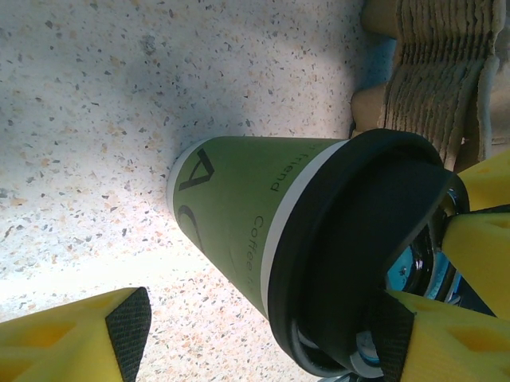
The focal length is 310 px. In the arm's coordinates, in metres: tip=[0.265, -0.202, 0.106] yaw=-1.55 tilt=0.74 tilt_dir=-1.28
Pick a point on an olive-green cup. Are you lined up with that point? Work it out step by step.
Olive-green cup: at (232, 216)
Where the gripper would land if it went straight down: (259, 304)
Offset right in the image ≈ 0.006 m, ignoring height (the point only appears left of the landing spot because of the viewpoint)
Offset up in the image ≈ 0.021 m
Image right, in the arm's axes = (cos(yaw), sin(yaw)) = (cos(-1.55), sin(-1.55)) = (0.021, -1.000)
Image up, in the arm's axes = (-sin(yaw), cos(yaw)) = (1.000, 0.021)
Move = offset right * image right + offset up * image up = 0.006 * (0.021, -1.000) + 0.021 * (1.000, 0.021) = (0.021, -0.006) m
New position = tip + move = (0.265, -0.202) + (0.021, -0.006) = (0.286, -0.208) m
Length of the move = sqrt(0.021^2 + (-0.006)^2) = 0.022 m
Lined up (within 0.02 m)? 0.022 >= 0.02, so no
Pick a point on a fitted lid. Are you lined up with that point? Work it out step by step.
Fitted lid: at (351, 239)
Where the gripper would land if it went straight down: (259, 304)
Offset right in the image ≈ 0.014 m
Offset up in the image ≈ 0.025 m
Image right, in the arm's axes = (cos(yaw), sin(yaw)) = (cos(-1.55), sin(-1.55)) = (0.021, -1.000)
Image up, in the arm's axes = (-sin(yaw), cos(yaw)) = (1.000, 0.021)
Move = offset right * image right + offset up * image up = 0.014 * (0.021, -1.000) + 0.025 * (1.000, 0.021) = (0.025, -0.013) m
New position = tip + move = (0.265, -0.202) + (0.025, -0.013) = (0.290, -0.215) m
Length of the move = sqrt(0.025^2 + (-0.013)^2) = 0.028 m
Lined up (within 0.02 m)? 0.028 >= 0.02, so no
